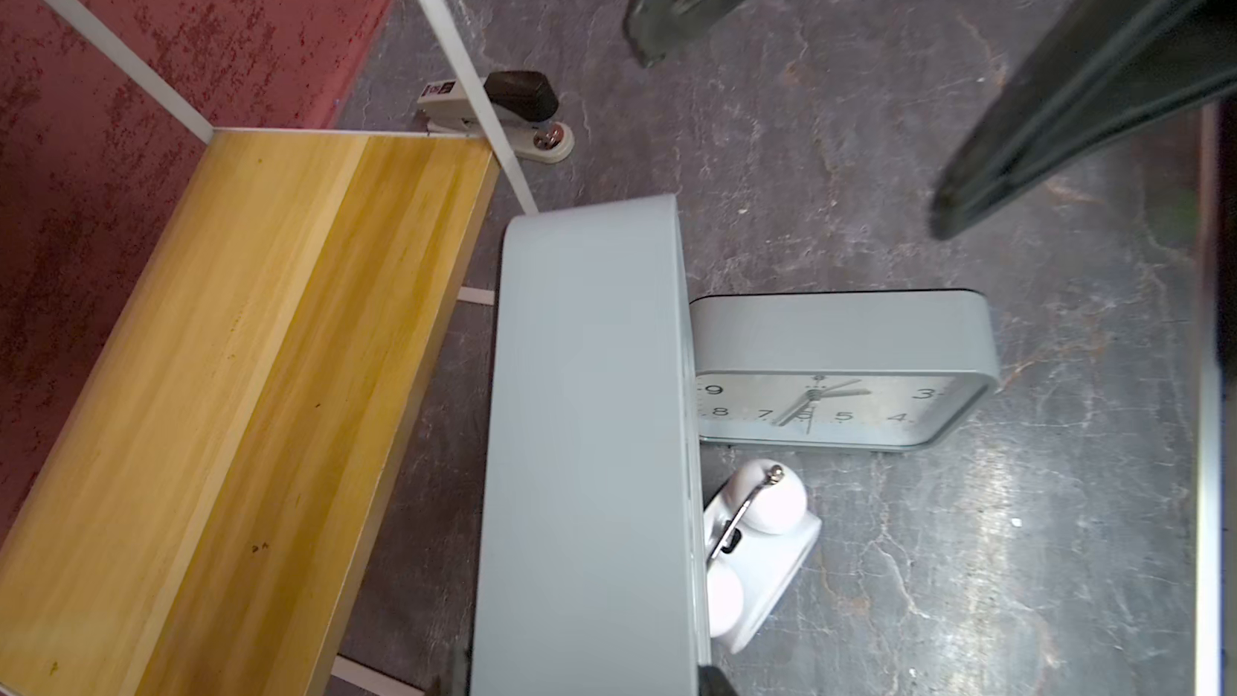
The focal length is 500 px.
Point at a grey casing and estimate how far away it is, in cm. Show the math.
Pixel: (590, 610)
Endpoints: (482, 525), (700, 532)
Size in the image = sqrt((700 - 482)**2 + (532 - 525)**2) = 218 px
Real size ~ 4.1 cm
Depth = focal length * real size / size in the image = 500 * 4.1 / 218 = 9.4 cm
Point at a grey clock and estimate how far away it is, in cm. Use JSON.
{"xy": [818, 368], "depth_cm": 23.8}
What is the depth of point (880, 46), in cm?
40.7
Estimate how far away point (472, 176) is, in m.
0.248
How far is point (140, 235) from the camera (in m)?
0.429
